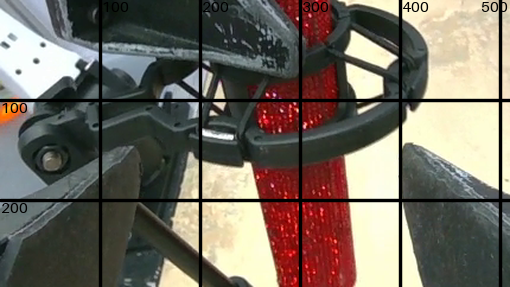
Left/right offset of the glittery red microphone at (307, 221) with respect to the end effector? Right by 17 millimetres.
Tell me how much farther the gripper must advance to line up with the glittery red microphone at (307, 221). 25 millimetres.
